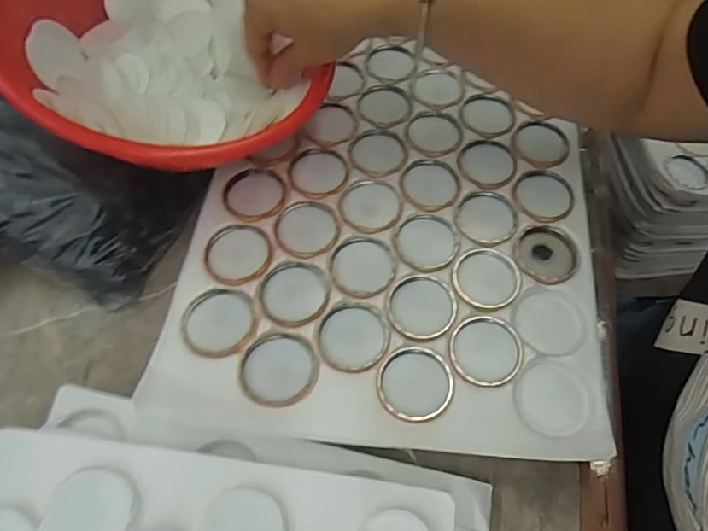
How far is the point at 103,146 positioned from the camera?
1.043 ft

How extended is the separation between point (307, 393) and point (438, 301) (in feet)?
0.37

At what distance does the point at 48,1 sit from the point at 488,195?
36.3cm

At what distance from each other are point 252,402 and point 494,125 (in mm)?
310

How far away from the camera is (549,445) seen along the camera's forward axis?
314 mm

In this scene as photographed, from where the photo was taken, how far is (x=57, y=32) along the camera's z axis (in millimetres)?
400

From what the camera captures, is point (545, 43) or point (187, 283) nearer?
point (545, 43)

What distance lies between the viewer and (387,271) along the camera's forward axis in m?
0.38

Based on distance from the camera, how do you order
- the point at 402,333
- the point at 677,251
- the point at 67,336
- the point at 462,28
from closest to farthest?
the point at 462,28
the point at 402,333
the point at 67,336
the point at 677,251

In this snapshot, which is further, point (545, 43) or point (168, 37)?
point (168, 37)

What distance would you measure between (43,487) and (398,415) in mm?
222

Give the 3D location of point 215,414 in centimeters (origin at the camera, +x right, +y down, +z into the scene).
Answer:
(-8.7, 9.5, 33.2)

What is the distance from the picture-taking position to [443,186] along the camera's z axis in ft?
1.37

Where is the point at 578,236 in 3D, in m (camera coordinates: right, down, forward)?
(0.177, -0.023, 0.387)

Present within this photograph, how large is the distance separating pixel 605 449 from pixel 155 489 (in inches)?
11.02

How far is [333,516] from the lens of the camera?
1.034ft

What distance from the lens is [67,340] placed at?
402mm

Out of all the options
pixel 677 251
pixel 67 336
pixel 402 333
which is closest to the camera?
pixel 402 333

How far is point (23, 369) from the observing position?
15.48 inches

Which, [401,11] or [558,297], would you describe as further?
[558,297]

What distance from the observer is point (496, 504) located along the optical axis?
337 mm

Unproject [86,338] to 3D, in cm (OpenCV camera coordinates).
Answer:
(-20.0, 5.5, 40.1)

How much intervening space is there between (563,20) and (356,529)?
34.5 centimetres
